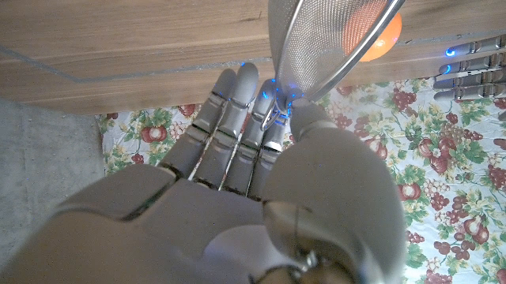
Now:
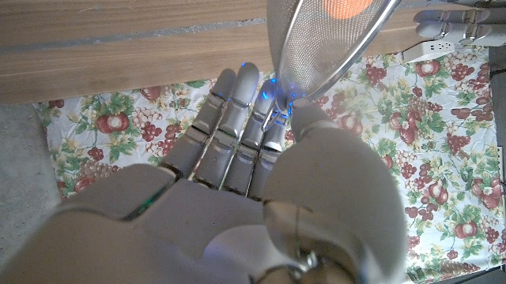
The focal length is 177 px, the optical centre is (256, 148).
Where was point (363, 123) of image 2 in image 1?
[388, 148]
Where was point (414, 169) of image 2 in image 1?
[446, 200]
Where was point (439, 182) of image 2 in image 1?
[477, 218]
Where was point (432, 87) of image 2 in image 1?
[471, 113]
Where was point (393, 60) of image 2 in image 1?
[424, 85]
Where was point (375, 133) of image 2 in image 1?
[402, 159]
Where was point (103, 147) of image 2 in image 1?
[144, 154]
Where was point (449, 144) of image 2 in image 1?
[491, 177]
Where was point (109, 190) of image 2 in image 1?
on the gripper
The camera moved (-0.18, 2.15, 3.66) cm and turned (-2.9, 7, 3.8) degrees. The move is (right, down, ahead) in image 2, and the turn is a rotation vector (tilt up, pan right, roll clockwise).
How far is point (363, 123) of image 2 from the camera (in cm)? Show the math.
Same point in image 1: (388, 148)
Lens distortion: small
Corrected for the turn = (388, 148) rotated by (2.9, -7, -3.8) degrees = (357, 132)
Shift in y = 132 - 123 = 9 px, too small to triangulate
Estimated depth ≈ 65.0 cm
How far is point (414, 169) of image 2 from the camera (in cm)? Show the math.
Same point in image 1: (446, 200)
Lens distortion: small
Corrected for the turn = (446, 200) rotated by (2.9, -7, -3.8) degrees = (405, 175)
Shift in x = 405 - 414 = -9 px, too small to triangulate
Estimated depth ≈ 67.4 cm
